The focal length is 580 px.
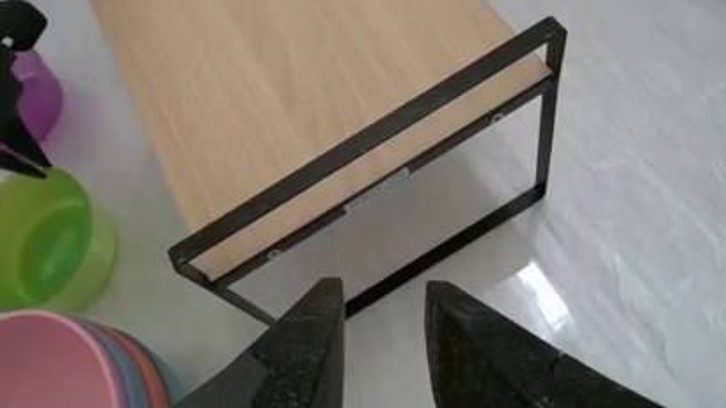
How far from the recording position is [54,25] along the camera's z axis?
24.61 inches

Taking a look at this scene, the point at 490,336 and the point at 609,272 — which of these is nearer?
the point at 490,336

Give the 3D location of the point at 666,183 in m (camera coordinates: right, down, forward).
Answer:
(0.208, -0.014, 0.401)

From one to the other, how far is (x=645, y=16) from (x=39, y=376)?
511 millimetres

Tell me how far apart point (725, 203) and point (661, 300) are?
8.1cm

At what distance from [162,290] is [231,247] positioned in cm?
21.4

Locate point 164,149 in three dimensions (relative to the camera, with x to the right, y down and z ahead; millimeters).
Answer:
(-108, -30, 306)

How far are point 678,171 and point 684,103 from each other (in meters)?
0.055

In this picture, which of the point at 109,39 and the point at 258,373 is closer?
the point at 258,373

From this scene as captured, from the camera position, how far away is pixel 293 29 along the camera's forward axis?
0.327 meters

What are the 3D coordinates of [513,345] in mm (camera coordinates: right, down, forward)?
(20, 19, 79)

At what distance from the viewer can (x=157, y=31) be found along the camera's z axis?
34.9 cm

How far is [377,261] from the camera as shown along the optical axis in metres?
0.425

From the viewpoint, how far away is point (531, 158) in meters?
0.428

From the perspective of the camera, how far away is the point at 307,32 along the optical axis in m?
0.324

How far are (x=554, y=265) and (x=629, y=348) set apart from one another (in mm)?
68

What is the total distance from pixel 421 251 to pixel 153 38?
23.2 centimetres

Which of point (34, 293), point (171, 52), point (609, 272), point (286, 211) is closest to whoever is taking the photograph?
point (286, 211)

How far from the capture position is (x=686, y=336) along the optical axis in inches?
14.15

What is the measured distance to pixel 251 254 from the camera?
276 millimetres

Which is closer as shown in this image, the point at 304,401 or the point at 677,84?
the point at 304,401

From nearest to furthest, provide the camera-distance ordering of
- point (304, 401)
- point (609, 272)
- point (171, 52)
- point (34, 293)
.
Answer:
point (304, 401) → point (171, 52) → point (609, 272) → point (34, 293)

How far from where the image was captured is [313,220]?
27.7 cm
